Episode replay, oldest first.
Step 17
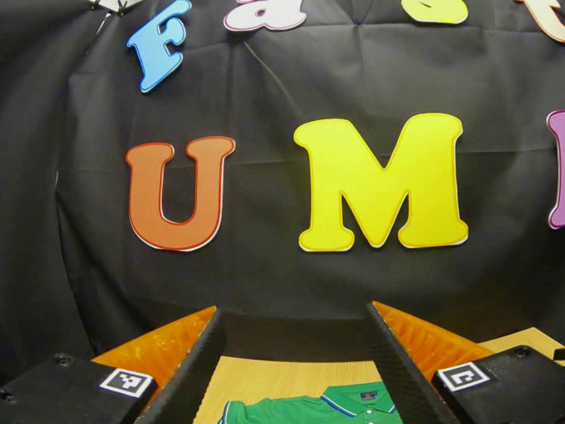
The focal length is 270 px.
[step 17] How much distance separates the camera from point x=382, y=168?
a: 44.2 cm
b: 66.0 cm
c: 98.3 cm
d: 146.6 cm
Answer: a
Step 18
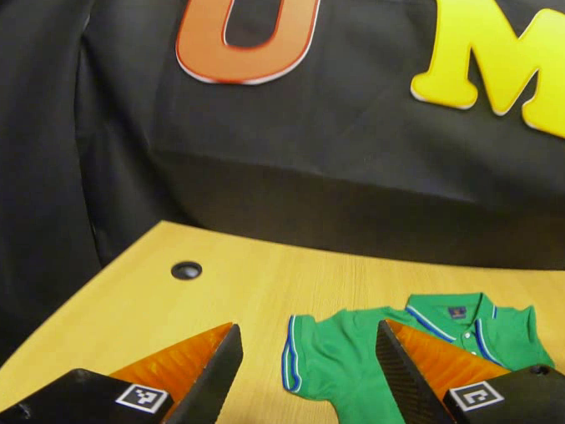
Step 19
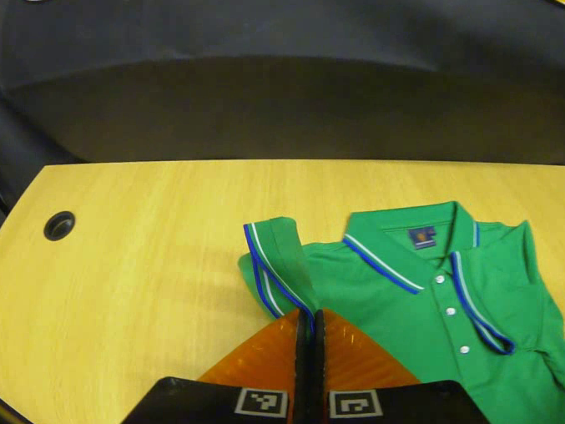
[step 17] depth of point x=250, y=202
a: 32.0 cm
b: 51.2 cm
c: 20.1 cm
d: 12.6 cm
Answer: b
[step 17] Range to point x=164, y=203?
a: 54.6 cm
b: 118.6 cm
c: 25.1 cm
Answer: a
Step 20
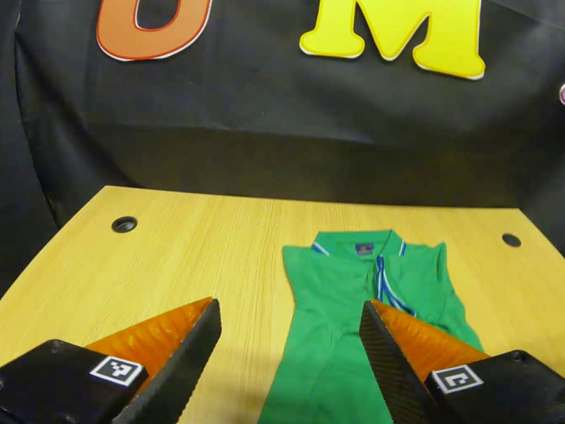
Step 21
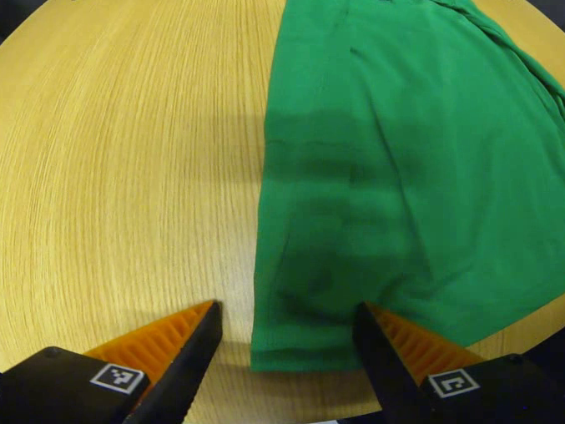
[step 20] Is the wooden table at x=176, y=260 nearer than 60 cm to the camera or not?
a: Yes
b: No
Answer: a
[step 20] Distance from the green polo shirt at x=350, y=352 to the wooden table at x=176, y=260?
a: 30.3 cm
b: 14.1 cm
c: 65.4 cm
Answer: a
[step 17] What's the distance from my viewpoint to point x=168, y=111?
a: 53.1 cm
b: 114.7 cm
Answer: a
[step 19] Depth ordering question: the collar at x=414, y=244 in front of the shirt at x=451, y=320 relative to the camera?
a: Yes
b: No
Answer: b
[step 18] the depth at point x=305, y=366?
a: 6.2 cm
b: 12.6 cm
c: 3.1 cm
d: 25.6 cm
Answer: d
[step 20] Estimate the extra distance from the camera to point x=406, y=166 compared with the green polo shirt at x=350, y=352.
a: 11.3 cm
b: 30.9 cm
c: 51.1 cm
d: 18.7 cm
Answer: d
